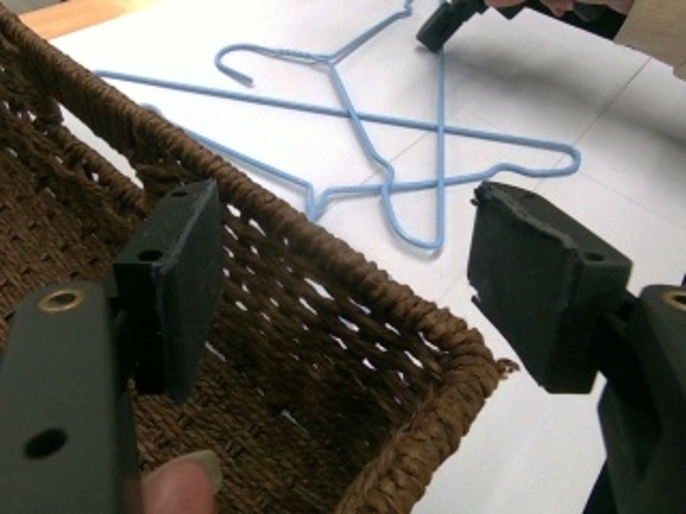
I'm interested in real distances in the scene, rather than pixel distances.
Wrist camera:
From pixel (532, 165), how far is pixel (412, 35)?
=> Just about 203 millimeters.
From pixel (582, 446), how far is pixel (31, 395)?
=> Just about 246 millimeters.
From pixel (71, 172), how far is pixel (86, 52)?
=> Just about 217 millimeters.
